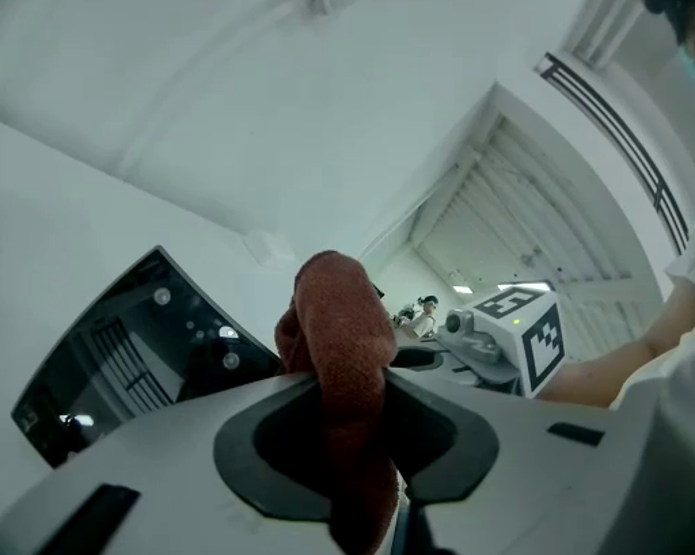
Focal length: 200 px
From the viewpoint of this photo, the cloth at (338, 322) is 95 mm away.
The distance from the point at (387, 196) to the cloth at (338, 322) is 1352 mm.
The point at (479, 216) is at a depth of 2618 mm.
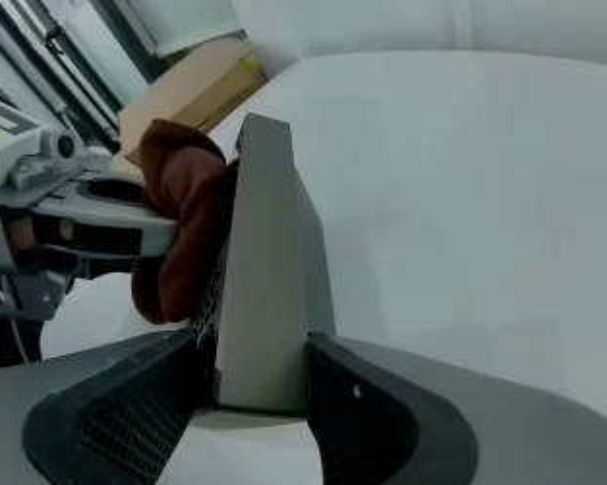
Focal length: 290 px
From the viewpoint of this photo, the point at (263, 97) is 416 mm away.
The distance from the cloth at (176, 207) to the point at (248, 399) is 123 mm.
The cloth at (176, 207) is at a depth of 166 mm.
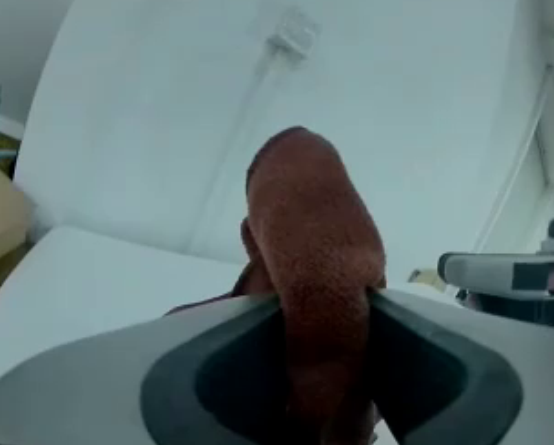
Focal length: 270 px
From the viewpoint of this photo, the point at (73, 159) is 413 mm away.
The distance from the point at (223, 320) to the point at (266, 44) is 524 mm.
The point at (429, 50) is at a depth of 641 mm.
